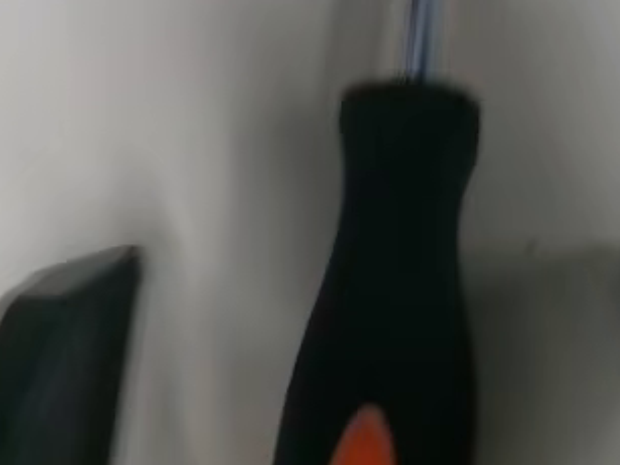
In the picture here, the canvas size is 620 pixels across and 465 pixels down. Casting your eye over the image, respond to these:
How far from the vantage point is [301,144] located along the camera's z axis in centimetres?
10.5

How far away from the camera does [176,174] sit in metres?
0.107

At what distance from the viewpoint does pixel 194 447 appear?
0.100 meters

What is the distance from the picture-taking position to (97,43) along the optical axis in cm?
11.1

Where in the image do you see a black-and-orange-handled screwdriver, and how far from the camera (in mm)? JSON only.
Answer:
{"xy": [386, 415], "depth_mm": 82}

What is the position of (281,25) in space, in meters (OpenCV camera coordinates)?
(-0.004, -0.028, 0.107)

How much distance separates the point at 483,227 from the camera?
0.333 ft

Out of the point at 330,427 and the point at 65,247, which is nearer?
the point at 330,427

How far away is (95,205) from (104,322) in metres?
0.024

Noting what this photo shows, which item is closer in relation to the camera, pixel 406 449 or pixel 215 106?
pixel 406 449

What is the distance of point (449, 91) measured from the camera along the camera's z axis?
3.59 inches

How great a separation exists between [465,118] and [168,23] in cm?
4.4

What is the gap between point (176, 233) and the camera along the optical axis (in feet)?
0.346

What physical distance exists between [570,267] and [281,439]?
4.2 cm

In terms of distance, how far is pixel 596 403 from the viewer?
0.096 metres

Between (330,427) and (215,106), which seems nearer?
(330,427)

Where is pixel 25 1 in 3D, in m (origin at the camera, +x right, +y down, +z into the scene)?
(-0.040, -0.033, 0.113)

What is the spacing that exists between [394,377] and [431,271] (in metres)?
0.012
